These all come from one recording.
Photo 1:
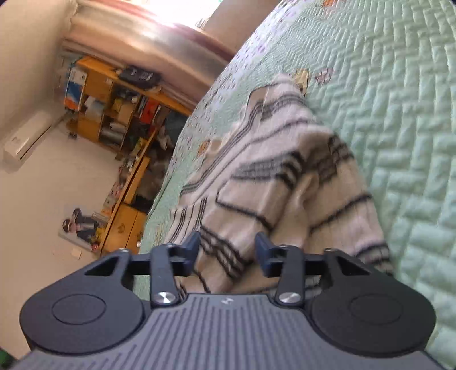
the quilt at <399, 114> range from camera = 0.112 m
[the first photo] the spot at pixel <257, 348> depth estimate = 0.038 m
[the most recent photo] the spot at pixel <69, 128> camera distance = 2.071 m
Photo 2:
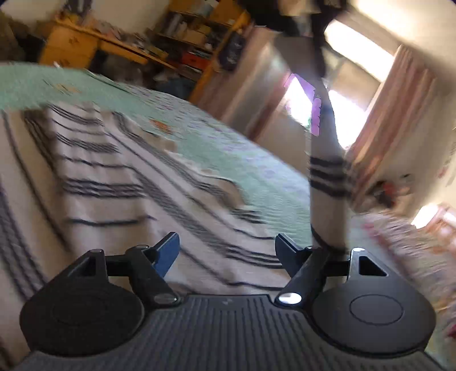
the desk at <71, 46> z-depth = 0.882 m
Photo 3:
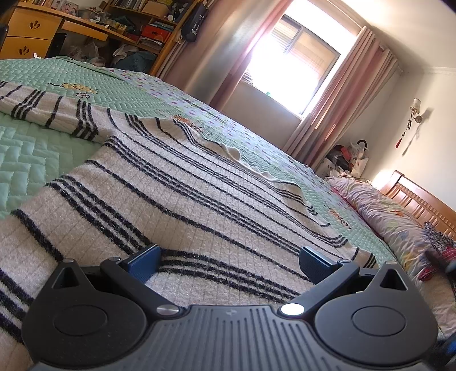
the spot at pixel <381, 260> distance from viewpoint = 0.546 m
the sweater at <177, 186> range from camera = 0.209 m
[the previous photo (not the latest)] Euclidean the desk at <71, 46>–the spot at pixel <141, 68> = 1.000 m
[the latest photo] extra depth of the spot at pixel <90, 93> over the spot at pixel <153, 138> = 0.054 m
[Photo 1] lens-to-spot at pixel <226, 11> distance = 1.594 m
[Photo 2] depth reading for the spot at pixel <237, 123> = 2.171 m
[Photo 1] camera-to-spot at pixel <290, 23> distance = 0.410 m
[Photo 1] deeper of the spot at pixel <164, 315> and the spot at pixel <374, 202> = the spot at pixel <374, 202>
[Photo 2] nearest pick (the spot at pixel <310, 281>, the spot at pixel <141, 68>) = the spot at pixel <310, 281>
